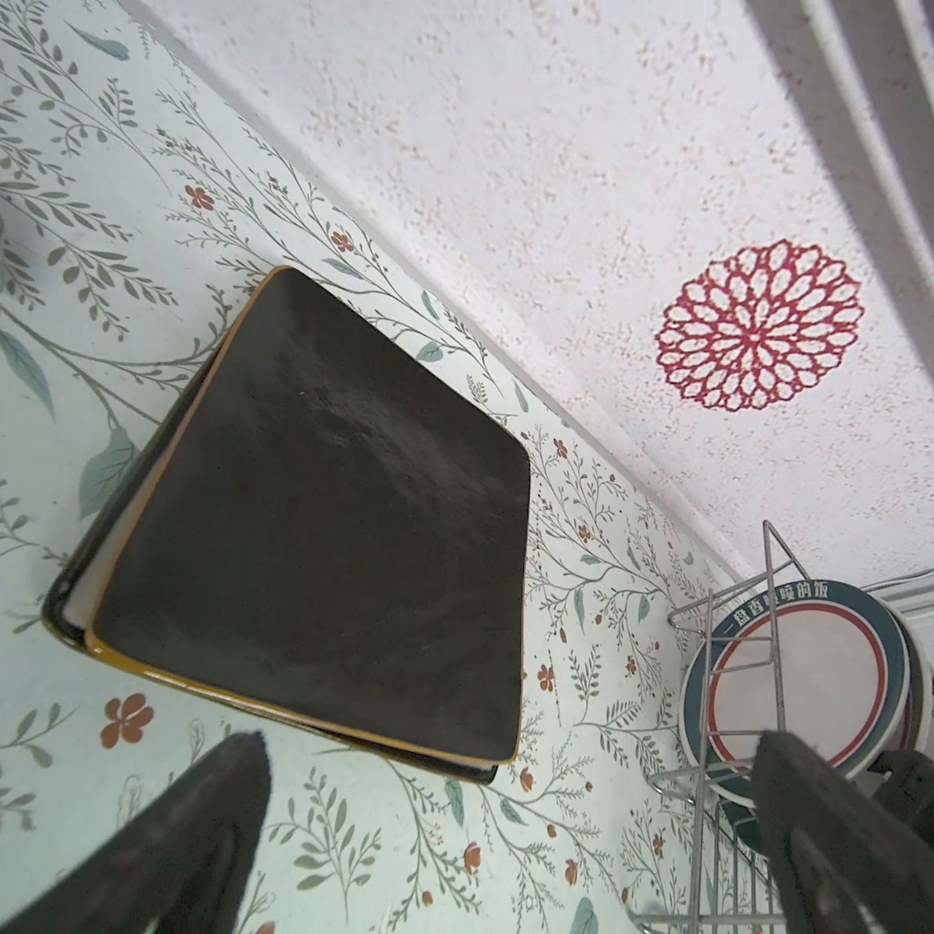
Which direction, left or right, would a camera pan that heads away from the dish rack at <735, 900>? Return JSON.
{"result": "left"}
If the frame stays fixed, which way must the picture move to put the plate at <844, 650> in the centre, right or left? Return JSON.
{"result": "left"}
